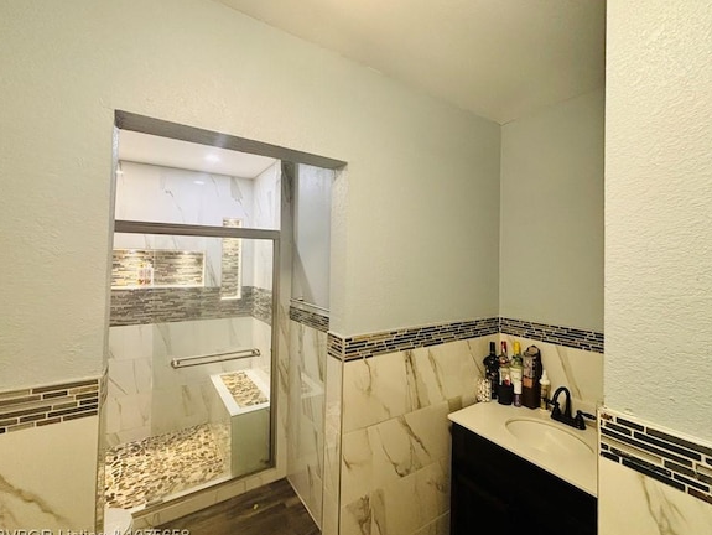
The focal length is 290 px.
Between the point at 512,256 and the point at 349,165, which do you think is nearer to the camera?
the point at 349,165

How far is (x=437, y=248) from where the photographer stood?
1.37 m

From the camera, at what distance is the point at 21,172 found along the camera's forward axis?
706mm

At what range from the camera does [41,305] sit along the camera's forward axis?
73cm

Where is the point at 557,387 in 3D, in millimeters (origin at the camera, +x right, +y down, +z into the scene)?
(948, 555, 1351)

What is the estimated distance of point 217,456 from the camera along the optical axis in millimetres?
2138

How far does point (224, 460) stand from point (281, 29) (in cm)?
243

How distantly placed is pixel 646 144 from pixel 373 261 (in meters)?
0.86

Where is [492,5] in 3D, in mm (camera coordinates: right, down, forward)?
(408, -780, 825)

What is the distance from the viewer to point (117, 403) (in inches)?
89.0

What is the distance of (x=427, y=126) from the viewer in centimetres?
133

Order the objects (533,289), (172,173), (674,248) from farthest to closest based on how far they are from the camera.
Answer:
1. (172,173)
2. (533,289)
3. (674,248)

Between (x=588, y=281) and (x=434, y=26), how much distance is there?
1.19 m

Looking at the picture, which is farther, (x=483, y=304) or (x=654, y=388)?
(x=483, y=304)

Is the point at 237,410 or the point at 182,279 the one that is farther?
the point at 182,279

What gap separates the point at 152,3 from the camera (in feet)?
2.68

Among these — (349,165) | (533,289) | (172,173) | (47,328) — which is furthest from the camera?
(172,173)

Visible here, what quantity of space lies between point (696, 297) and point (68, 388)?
4.32 ft

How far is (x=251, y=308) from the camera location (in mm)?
2475

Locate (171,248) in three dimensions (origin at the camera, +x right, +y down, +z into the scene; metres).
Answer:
(-1.47, -0.16, 2.45)

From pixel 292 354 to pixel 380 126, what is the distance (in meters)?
1.45

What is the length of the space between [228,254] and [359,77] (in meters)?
1.82

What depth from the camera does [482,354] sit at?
5.04ft
